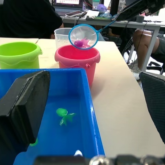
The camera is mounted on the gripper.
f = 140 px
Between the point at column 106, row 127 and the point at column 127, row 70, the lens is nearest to the point at column 106, row 127.
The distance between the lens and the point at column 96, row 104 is 304 mm.
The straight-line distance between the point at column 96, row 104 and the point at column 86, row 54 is 137 mm.
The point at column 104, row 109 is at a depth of 291 mm.
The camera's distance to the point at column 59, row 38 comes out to 388 mm.
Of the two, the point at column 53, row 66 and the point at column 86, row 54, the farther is the point at column 53, row 66.
